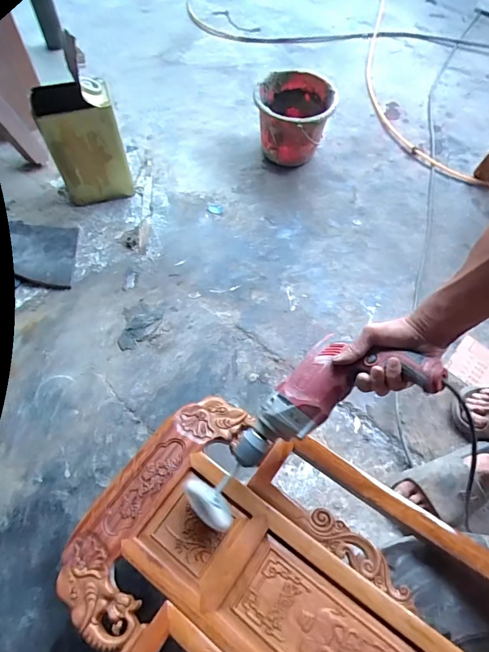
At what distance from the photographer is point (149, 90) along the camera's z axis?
4.071 ft

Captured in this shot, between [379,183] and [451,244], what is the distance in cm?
26.7

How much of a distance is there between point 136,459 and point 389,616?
0.41 meters

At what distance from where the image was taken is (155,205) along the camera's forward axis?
104.3 cm

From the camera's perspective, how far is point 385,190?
110.4 centimetres

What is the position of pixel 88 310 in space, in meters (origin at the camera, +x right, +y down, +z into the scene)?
(-0.349, -0.035, 0.875)

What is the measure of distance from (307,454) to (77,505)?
41.1cm

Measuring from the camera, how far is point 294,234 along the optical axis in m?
1.02

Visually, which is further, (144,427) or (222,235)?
(222,235)

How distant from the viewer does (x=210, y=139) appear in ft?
3.82

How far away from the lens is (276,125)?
994 mm

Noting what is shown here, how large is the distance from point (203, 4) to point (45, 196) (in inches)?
41.27

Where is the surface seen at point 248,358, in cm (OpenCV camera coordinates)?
(0.9, 7.1, 85.5)

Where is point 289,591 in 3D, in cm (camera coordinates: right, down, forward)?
(6.0, 35.4, 51.9)

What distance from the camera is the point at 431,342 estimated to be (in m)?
0.48

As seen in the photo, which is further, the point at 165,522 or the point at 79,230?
the point at 79,230

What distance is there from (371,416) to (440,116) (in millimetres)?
989

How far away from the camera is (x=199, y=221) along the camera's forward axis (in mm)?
1026

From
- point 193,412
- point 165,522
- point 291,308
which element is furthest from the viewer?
point 291,308

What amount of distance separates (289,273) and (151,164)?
521 millimetres

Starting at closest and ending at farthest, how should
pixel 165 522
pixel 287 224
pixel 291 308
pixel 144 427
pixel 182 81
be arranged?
pixel 165 522, pixel 144 427, pixel 291 308, pixel 287 224, pixel 182 81

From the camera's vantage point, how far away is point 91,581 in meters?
0.53

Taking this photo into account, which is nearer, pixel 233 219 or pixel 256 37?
pixel 233 219
